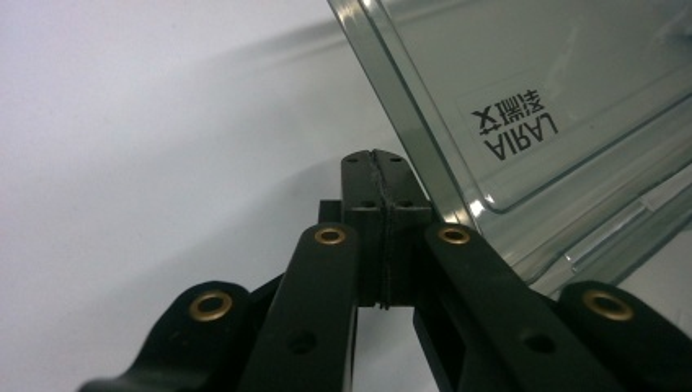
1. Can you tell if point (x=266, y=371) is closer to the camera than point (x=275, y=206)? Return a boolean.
true
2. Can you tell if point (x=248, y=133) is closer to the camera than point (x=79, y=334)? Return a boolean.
false
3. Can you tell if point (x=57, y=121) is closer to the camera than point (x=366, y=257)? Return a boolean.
false
